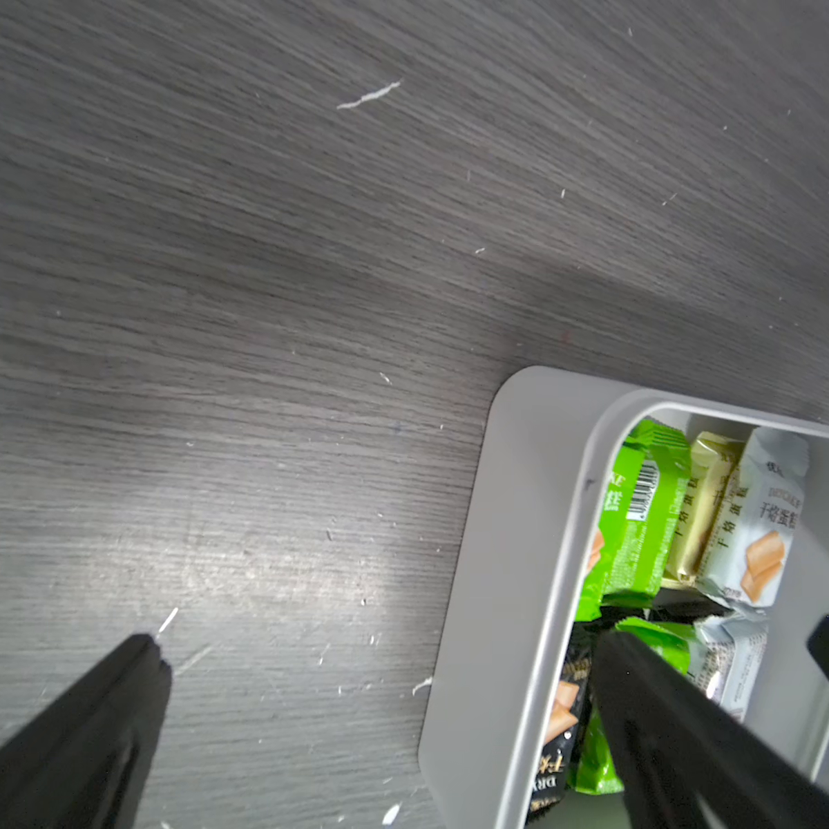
Query: When the green DRYCAKE packet @ (x=633, y=459) is dragged toward the photo's centre, which side of it trails, left or right?
Result: right
Query: If someone accidentally deleted half the image and the green DRYCAKE packet @ (x=633, y=459) survived, which half went, right or left?
Result: left
